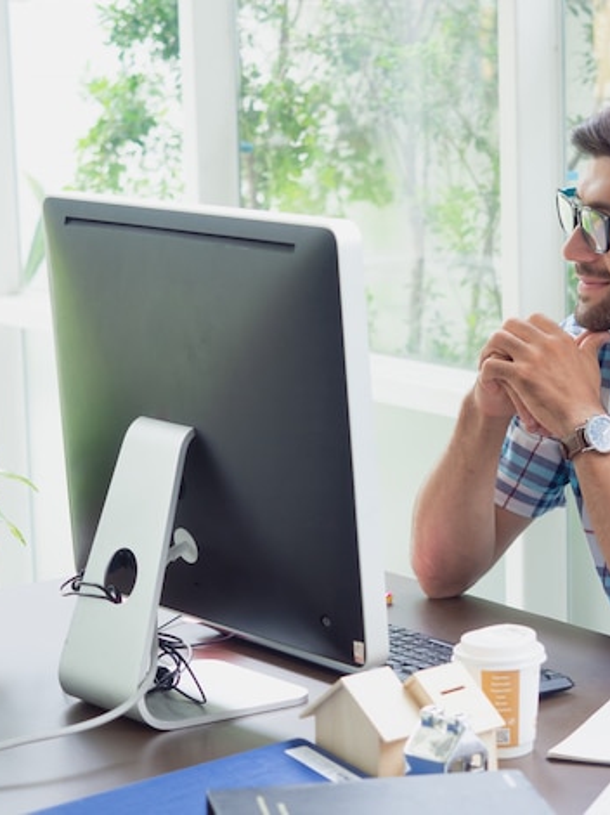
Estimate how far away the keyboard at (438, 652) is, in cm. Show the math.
Endpoints: (389, 635), (574, 686)
Actual size ≈ 19.5 cm
Size in the image = √((574 - 389)² + (686 - 635)²) = 192 px
Focal length ≈ 2700 px
Distance from the camera = focal length × actual size / size in the image = 2700 × 19.5 / 192 = 274.2 cm
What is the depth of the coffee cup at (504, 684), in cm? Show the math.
Endpoints: (471, 630), (529, 753)
Actual size ≈ 12.5 cm
Size in the image = √((529 - 471)² + (753 - 630)²) = 136 px
Distance from the camera = focal length × actual size / size in the image = 2700 × 12.5 / 136 = 248.2 cm
